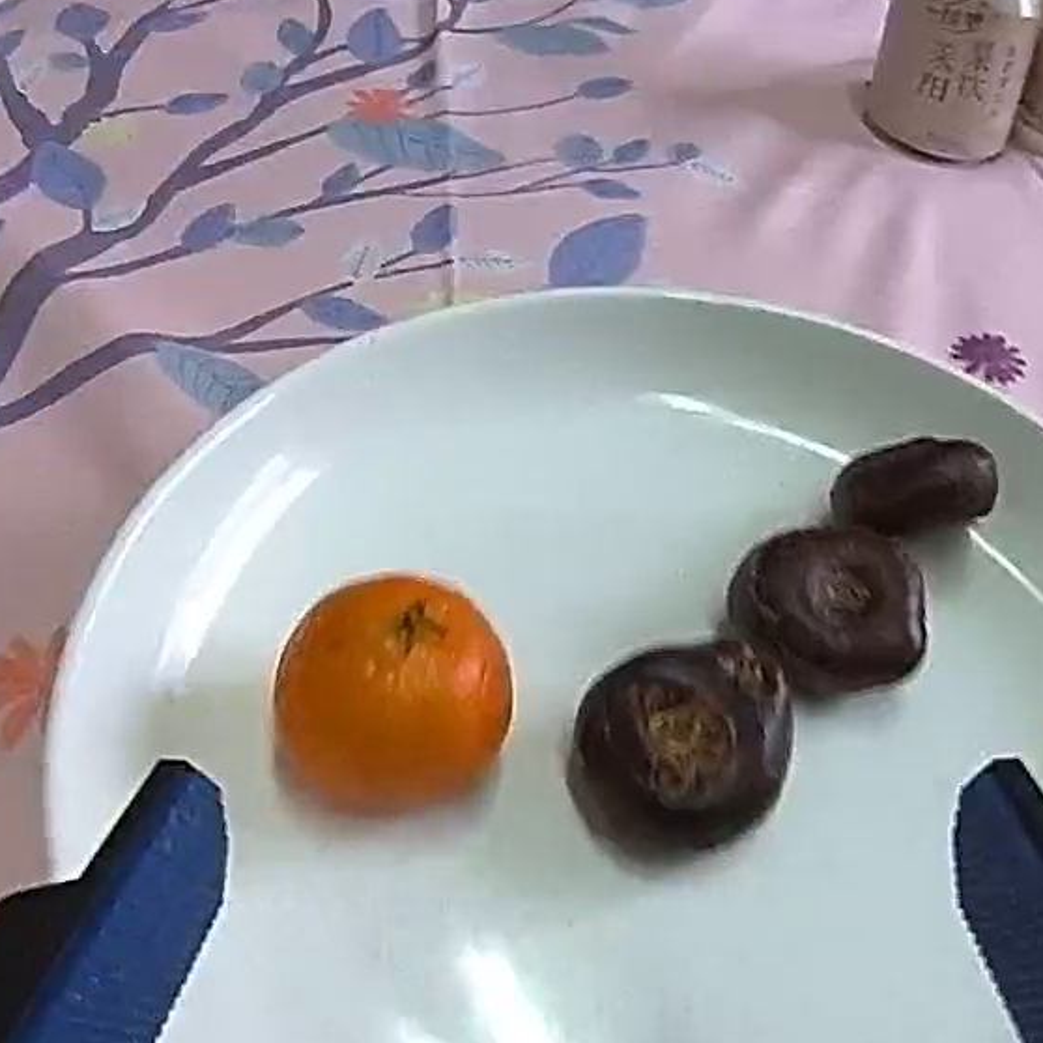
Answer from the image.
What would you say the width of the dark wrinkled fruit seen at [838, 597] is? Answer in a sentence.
The span of the dark wrinkled fruit seen at [838, 597] from edge to edge is 4.4 cm.

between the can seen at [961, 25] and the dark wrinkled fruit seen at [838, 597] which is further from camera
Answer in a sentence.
For the can seen at [961, 25] versus the dark wrinkled fruit seen at [838, 597], the deeper object is the can.

